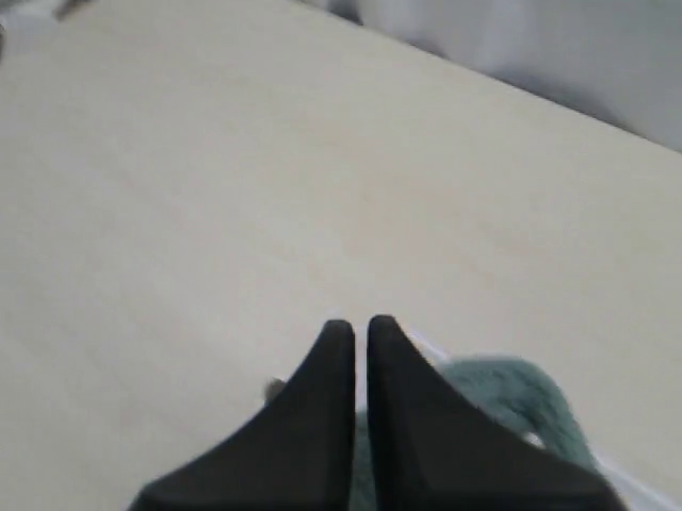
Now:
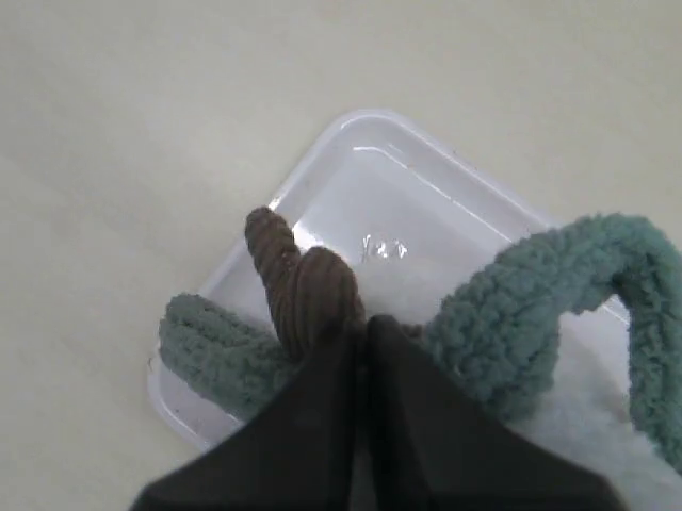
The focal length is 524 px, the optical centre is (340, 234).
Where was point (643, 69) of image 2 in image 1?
[599, 277]
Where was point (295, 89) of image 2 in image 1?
[327, 298]
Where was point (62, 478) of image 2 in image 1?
out of view
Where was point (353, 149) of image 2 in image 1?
hidden
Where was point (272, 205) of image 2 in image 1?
hidden
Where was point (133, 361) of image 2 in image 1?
out of view
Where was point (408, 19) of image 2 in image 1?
[411, 245]
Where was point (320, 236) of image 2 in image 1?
hidden
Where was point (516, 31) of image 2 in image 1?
[494, 251]
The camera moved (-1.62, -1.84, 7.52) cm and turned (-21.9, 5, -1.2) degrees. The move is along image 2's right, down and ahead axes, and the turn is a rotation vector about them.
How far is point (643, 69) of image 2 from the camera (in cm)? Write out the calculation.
In image 1: (599, 277)
Lens distortion: small
Without the rotation = (599, 277) rotated by (21.9, -5, 1.2) degrees = (554, 79)
Parallax in x = 554 - 643 = -89 px
Pixels from centre = 554 - 340 = 214 px
Depth = (focal length · move right - pixels from centre · move ahead) / parallax = (524 · (-1.62) - 214 · 7.52) / (-89) = (-848.88 - 1609.28) / (-89) = -2458.16 / (-89) = 27.6 cm
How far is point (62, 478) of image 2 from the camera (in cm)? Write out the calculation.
In image 1: out of view, so can't triangulate
Estimated depth ≈ 26.3 cm
